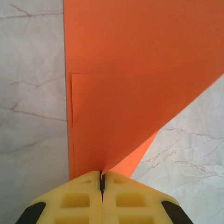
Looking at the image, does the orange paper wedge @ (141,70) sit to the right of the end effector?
yes

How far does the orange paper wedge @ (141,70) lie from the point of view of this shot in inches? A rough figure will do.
4 inches

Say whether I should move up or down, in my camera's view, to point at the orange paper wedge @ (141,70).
up

